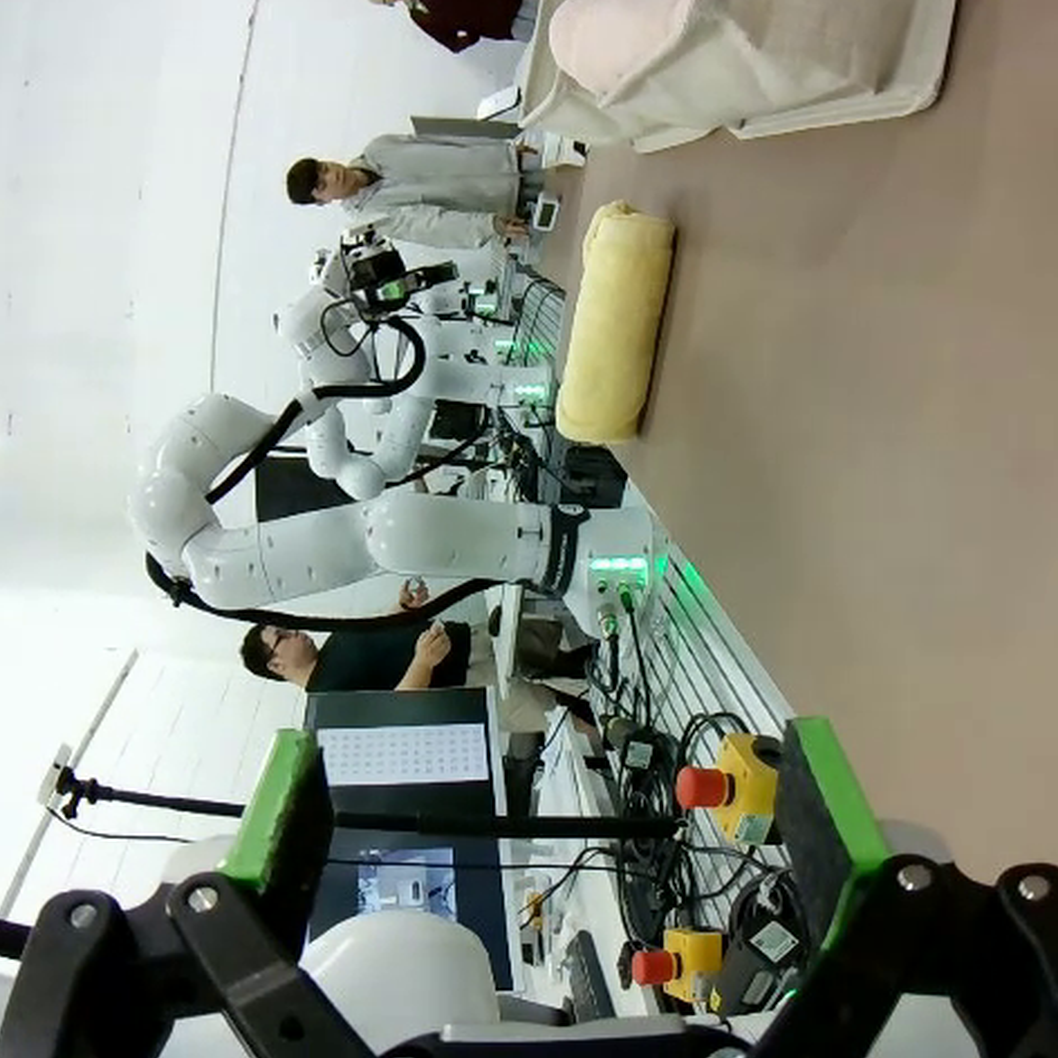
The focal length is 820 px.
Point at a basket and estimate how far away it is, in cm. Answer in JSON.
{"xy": [808, 63], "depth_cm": 31.9}
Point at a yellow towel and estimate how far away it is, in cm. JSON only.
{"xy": [613, 321], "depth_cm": 70.1}
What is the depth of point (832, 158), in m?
0.423
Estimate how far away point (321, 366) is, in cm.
119.4
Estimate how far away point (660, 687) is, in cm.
102.5
